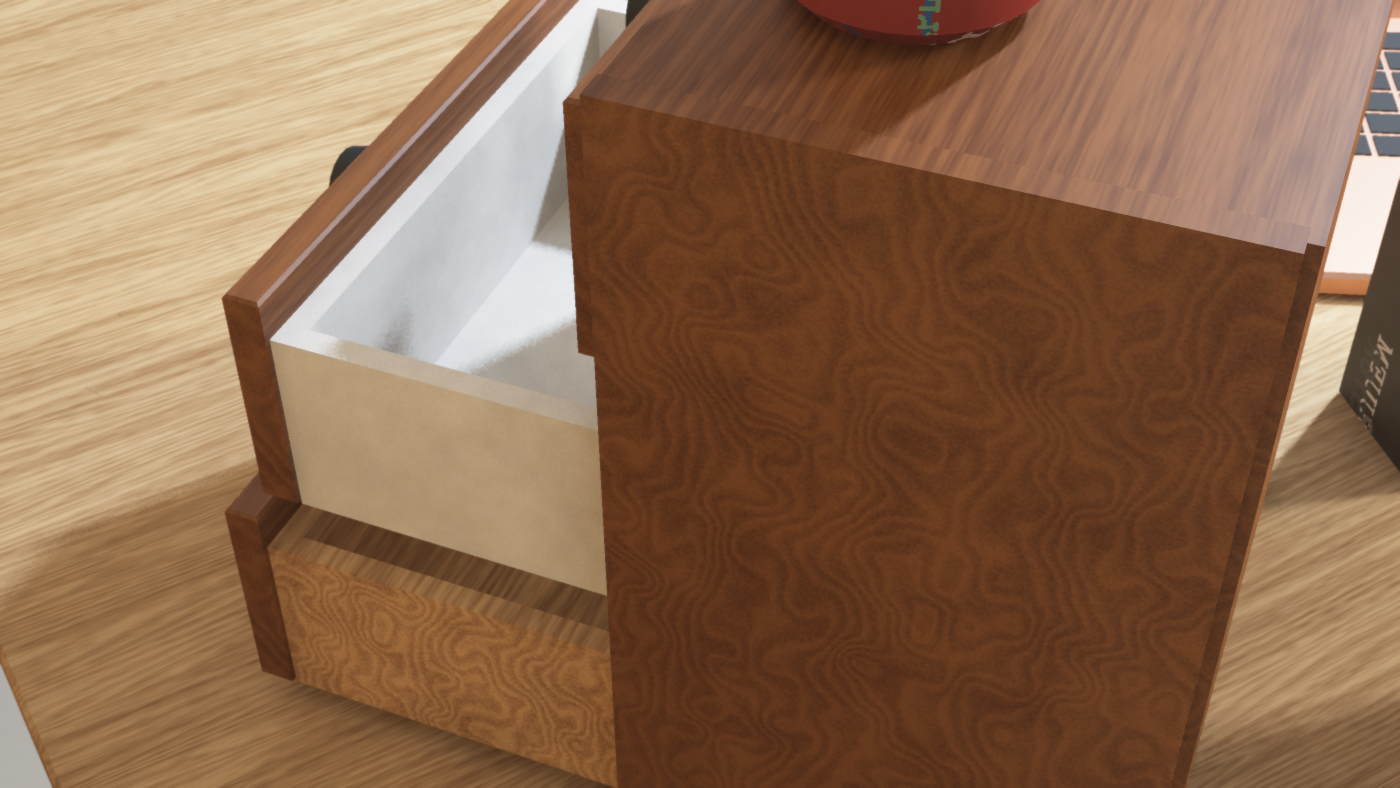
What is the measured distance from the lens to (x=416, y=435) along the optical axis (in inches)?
21.11

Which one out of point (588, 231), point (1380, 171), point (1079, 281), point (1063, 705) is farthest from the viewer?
point (1380, 171)

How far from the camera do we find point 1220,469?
413 millimetres

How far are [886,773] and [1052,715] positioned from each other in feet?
0.197

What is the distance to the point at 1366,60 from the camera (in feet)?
1.400

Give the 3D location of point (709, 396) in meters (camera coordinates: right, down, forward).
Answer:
(0.002, 0.001, 0.459)

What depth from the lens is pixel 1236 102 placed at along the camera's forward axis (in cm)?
41.4

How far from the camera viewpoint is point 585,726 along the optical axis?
0.592m

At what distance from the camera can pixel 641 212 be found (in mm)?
431

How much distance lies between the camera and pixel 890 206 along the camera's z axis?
403 millimetres

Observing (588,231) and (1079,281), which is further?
(588,231)

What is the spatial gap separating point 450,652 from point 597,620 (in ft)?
0.244

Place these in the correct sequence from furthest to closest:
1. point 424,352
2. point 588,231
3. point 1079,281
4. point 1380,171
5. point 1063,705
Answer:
point 1380,171, point 424,352, point 1063,705, point 588,231, point 1079,281

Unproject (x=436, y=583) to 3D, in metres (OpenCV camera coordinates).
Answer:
(-0.081, 0.058, 0.586)

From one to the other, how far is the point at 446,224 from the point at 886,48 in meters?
0.213

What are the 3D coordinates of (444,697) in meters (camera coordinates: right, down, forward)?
(-0.082, 0.097, 0.612)

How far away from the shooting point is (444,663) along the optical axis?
0.600 metres

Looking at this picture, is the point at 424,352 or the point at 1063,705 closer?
the point at 1063,705

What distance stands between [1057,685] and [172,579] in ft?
1.156

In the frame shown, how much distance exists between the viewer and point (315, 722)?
63.9 centimetres

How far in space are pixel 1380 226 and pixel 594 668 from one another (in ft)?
1.453

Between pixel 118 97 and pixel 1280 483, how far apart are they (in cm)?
57.6
